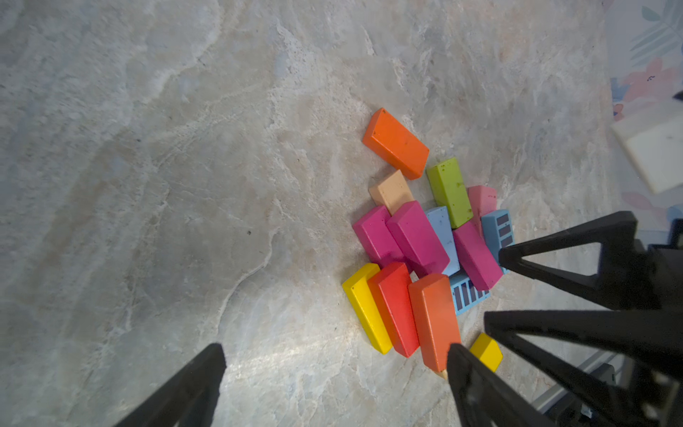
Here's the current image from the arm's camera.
Tell me how long the green block at (444, 175) is, end to end. Report lengths in meters.
around 0.061 meters
